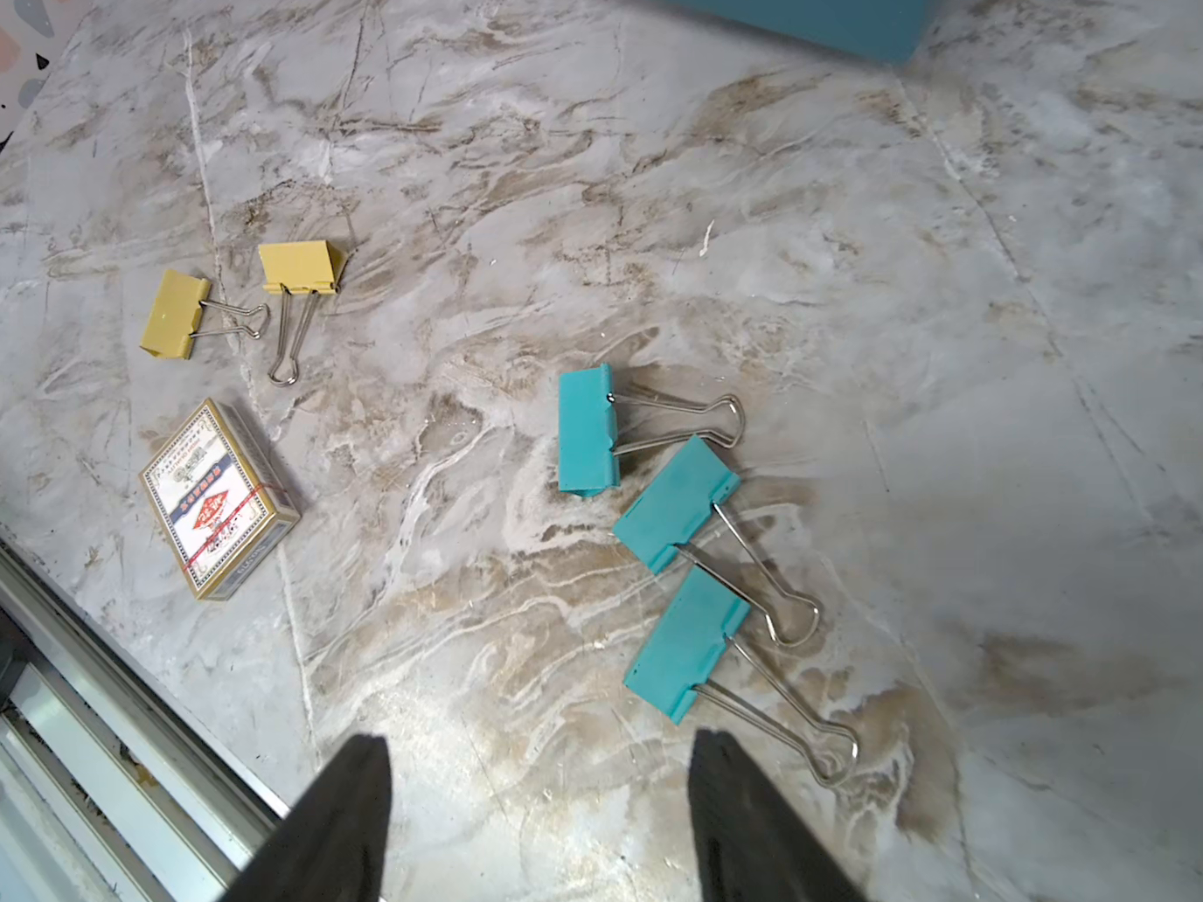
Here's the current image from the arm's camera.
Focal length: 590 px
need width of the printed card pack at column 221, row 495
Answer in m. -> 0.067 m.
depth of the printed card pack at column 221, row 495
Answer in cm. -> 30.7 cm.
